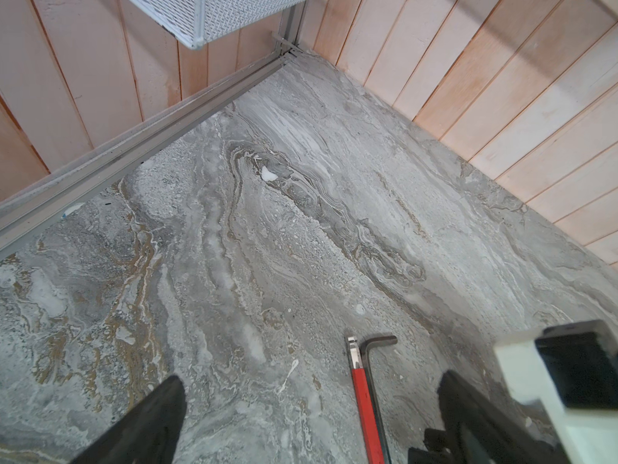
### Distance of point (x=476, y=91) from the lens?
459 millimetres

### How far away from the viewer does point (x=243, y=282) sit?
248 millimetres

### What's the z-distance of point (x=571, y=204) from the camera?
495 millimetres

### closer to camera: point (x=338, y=405) or point (x=483, y=331)?
point (x=338, y=405)

